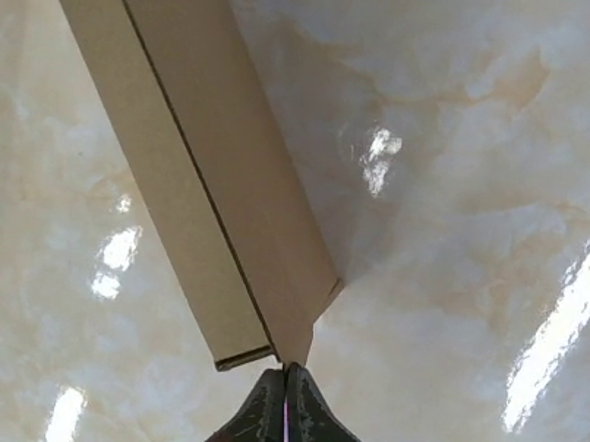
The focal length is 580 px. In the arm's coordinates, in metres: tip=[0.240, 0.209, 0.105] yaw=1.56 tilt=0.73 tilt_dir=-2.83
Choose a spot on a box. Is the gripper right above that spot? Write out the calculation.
Box: pixel (150, 18)
Going straight down, the gripper lands at: (351, 307)
Error right in the image ≈ -0.040 m
Error up in the image ≈ 0.092 m
Image right, in the arm's axes = (cos(yaw), sin(yaw)) = (cos(1.56), sin(1.56)) = (0.011, 1.000)
Image up, in the arm's axes = (-sin(yaw), cos(yaw)) = (-1.000, 0.011)
Move = error right · image right + error up · image up = -0.040 · (0.011, 1.000) + 0.092 · (-1.000, 0.011) = (-0.092, -0.039) m
New position = tip + move = (0.240, 0.209) + (-0.092, -0.039) = (0.148, 0.170) m
Distance to move = √((-0.092)² + (-0.039)²) = 0.100 m
Lined up (within 0.02 m)? 0.100 ≥ 0.02, so no
